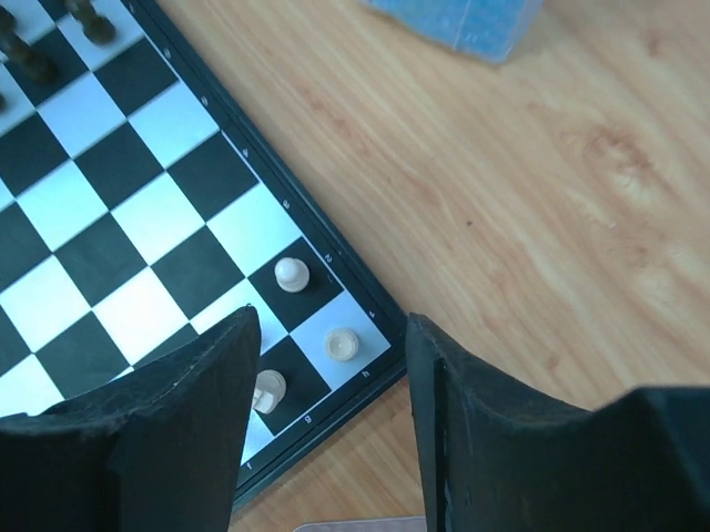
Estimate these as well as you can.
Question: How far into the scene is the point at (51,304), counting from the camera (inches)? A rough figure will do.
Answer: 9 inches

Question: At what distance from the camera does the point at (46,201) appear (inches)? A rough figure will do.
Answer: 10 inches

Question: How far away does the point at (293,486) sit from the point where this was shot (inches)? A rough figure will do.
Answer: 10 inches

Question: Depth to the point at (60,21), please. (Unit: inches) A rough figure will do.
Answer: 10 inches

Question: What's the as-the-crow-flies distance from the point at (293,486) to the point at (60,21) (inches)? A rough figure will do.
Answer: 11 inches

